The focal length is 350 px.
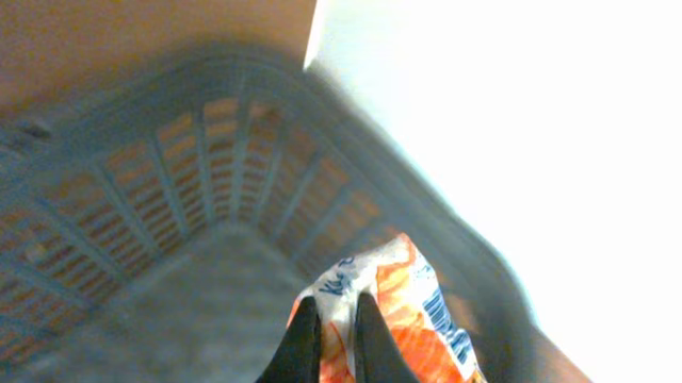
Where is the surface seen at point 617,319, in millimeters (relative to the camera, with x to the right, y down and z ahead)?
(354, 164, 440)

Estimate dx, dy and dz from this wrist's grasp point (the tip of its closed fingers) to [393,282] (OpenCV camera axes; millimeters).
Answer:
(18, -4, 17)

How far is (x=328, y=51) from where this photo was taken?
0.513 meters

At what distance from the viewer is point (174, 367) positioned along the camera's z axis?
1.144 feet

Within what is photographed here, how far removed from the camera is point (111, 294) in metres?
0.358

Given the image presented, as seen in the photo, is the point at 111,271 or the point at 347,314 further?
the point at 111,271

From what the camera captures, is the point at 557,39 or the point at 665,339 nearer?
the point at 557,39

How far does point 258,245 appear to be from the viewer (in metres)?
0.426

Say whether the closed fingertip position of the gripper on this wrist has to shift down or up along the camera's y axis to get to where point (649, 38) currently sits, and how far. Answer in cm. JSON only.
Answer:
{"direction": "up", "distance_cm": 15.5}

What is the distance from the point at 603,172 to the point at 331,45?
375 millimetres

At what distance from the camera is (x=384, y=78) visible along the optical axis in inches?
18.56

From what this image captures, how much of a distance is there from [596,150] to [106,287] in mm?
515

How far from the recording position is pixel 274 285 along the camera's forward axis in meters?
0.411

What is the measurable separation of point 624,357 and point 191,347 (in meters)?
0.559

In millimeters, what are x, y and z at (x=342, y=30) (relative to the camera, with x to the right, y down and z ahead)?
(0, -222, 471)

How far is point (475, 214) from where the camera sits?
0.502 m

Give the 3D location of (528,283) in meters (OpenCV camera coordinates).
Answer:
(0.276, 0.136, 0.511)

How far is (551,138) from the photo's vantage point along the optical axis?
0.365 meters

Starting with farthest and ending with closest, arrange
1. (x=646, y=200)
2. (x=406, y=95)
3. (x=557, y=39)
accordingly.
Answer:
(x=406, y=95) > (x=646, y=200) > (x=557, y=39)

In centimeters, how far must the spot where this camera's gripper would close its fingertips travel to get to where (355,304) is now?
0.6

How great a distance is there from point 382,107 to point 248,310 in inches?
12.81

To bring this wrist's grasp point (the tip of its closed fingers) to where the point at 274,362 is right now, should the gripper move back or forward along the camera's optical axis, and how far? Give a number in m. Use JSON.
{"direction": "back", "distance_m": 0.032}

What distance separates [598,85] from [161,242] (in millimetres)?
461

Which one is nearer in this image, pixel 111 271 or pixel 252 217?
pixel 111 271

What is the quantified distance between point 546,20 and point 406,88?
178mm

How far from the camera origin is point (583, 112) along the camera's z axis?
33.0 cm

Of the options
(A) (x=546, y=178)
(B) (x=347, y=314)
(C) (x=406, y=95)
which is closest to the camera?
(B) (x=347, y=314)
